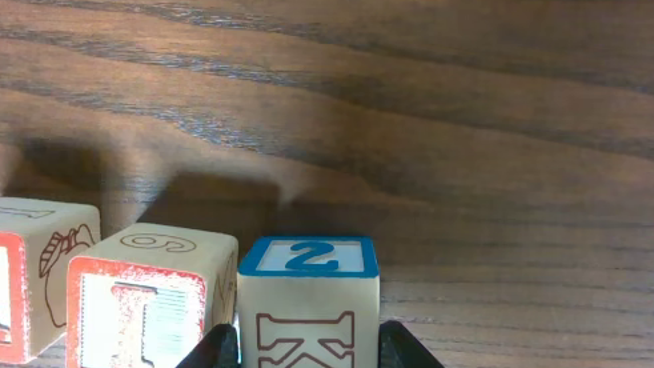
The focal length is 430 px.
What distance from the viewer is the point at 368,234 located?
0.114m

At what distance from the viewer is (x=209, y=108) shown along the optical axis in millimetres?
110

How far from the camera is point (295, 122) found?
11.1cm

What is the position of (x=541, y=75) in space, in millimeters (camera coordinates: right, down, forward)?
(52, -26, 108)

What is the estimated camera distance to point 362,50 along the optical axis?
0.108 m

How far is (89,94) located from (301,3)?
0.196 feet

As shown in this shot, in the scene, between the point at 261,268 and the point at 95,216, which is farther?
the point at 95,216

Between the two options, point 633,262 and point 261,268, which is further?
point 633,262

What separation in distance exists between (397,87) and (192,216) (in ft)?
0.207

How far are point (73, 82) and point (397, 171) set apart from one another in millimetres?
88

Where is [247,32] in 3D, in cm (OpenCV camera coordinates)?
(-2.0, -3.8, 10.8)

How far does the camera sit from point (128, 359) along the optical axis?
0.289 ft

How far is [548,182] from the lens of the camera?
11.2 centimetres

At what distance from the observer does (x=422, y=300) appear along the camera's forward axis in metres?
0.117

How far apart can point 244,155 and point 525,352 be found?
0.303 ft

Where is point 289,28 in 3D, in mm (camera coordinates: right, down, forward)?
(-9, -38, 107)

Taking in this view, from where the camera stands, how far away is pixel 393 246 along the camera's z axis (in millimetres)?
115

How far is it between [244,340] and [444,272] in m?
0.056

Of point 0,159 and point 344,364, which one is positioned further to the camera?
point 0,159

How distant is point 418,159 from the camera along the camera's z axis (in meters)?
0.111

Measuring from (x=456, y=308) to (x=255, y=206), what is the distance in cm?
6.1
